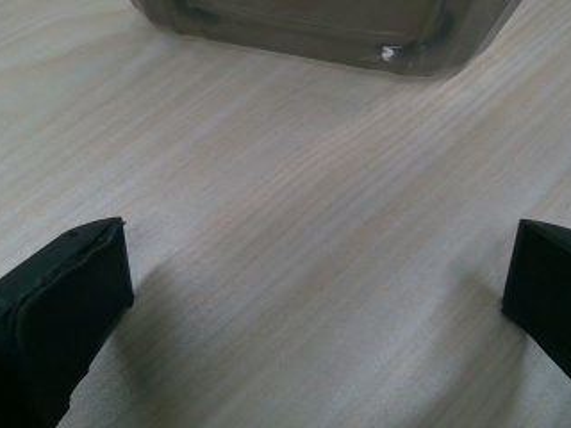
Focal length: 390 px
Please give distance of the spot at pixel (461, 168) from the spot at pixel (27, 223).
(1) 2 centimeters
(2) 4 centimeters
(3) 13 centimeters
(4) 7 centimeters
3
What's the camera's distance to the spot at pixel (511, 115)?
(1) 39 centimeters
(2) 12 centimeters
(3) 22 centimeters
2
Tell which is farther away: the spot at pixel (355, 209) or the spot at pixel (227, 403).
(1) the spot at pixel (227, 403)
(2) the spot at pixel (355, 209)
2
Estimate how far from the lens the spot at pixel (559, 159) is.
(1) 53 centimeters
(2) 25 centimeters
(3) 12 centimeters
3
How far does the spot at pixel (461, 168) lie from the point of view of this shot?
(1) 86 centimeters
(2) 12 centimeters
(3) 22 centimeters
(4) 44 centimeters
2
